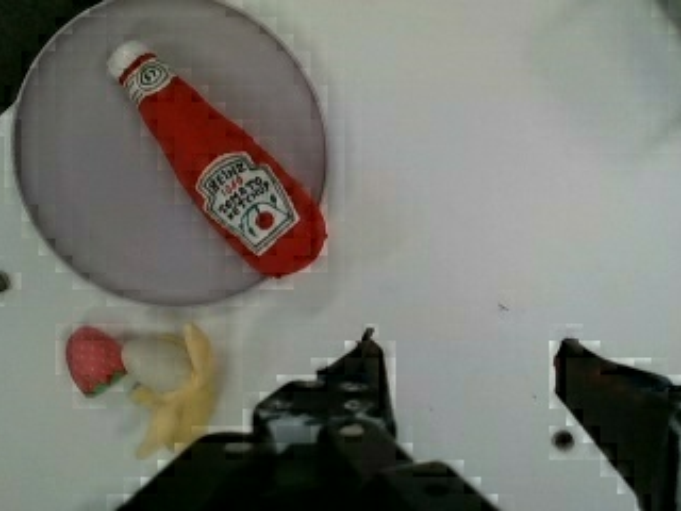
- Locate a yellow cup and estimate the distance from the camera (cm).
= Not in the image.
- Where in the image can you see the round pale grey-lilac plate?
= x=86, y=201
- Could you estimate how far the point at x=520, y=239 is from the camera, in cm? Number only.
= 54.8
